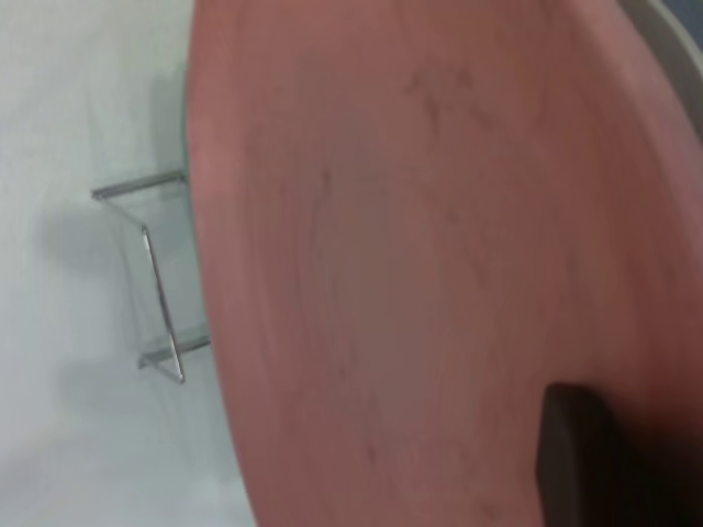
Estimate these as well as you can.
What's the camera's distance to the plate rack at (155,273)? No need to be exact. 35 cm
Compute the depth of the point at (87,163) in camera coordinates. No need to be exact. 33 cm
What distance is the point at (26,199) from the camera at? No need to be exact. 32 cm
distance the plate rack at (155,273) and the point at (26,199)
No need to be exact. 7 cm
Report the depth value at the point at (103,112). No need to be exact. 33 cm
So how much further back is the point at (47,21) than the point at (683,399), then? No need to be exact. 23 cm
Camera-to-point at (543,500) range? No need to be exact. 12 cm
